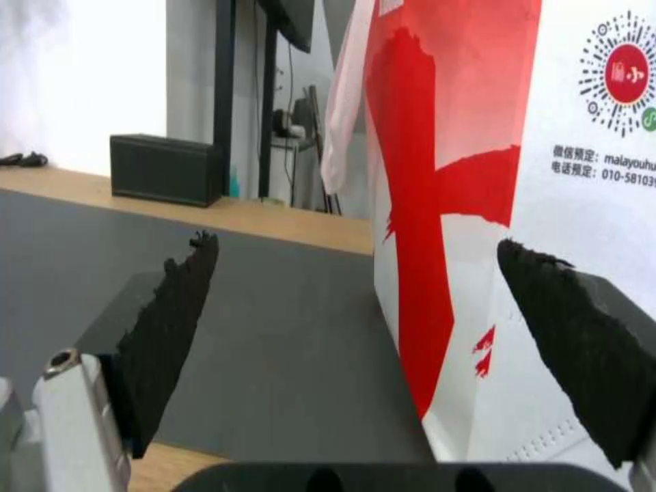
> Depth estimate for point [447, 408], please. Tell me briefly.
Looks like 20.8 cm.
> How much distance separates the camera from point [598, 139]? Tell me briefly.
17.1 cm.
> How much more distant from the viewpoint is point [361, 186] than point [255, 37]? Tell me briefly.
The gap is 158.5 cm.
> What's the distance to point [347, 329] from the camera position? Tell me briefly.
Estimated at 38.1 cm.
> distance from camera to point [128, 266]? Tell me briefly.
Depth: 43.1 cm.
